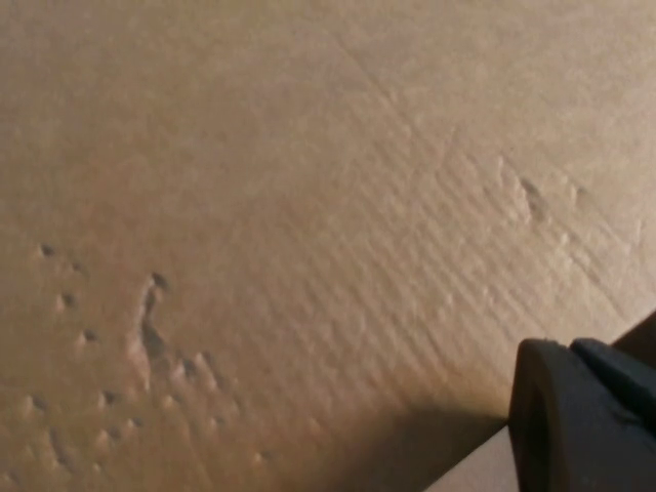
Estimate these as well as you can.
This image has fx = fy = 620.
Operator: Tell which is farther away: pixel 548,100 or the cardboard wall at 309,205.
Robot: Probably pixel 548,100.
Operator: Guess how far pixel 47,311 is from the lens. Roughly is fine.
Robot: Its depth is about 0.12 m.
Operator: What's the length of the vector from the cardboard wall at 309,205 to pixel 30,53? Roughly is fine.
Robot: About 0.07 m.
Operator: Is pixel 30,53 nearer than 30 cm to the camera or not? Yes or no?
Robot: Yes.
